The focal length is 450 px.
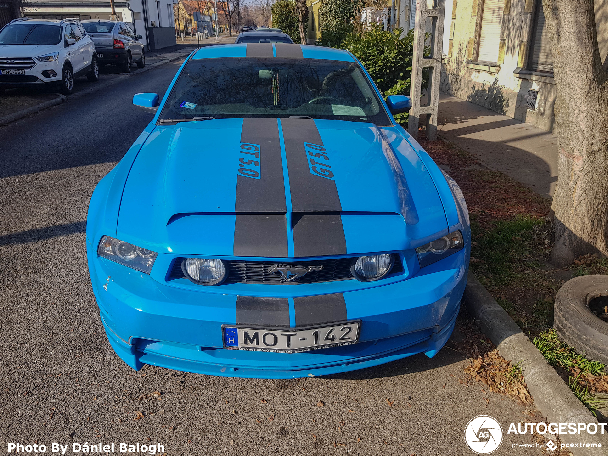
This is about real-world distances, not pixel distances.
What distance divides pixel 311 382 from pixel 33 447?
4.55ft

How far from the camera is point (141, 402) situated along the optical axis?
2.37 meters

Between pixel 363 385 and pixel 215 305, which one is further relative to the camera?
pixel 363 385

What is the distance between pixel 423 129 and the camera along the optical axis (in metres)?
8.26

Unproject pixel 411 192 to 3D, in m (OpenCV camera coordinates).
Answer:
(0.59, -0.19, 2.46)

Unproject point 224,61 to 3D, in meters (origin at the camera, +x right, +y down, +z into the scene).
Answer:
(-0.65, -1.36, 3.66)

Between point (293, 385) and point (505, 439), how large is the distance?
1106 mm

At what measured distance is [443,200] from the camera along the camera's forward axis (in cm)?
247

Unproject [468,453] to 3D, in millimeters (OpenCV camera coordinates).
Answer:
(775, 1063, 2127)

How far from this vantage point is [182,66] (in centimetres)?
382

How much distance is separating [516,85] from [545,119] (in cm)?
152

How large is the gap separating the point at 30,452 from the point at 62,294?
1440 mm

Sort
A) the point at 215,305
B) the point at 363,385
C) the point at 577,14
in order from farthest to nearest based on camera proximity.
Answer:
the point at 577,14 > the point at 363,385 > the point at 215,305

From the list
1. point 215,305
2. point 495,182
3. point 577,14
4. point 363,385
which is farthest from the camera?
point 495,182

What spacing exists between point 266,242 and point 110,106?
10.5 metres

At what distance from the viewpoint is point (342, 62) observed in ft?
12.5

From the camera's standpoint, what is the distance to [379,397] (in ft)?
8.01

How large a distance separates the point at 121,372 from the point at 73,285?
1190 millimetres

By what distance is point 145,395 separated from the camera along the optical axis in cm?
241

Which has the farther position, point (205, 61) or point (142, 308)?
point (205, 61)

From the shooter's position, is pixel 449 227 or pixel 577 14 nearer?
pixel 449 227

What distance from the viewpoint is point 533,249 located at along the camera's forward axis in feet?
12.8

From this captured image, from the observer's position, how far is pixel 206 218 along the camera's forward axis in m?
2.17
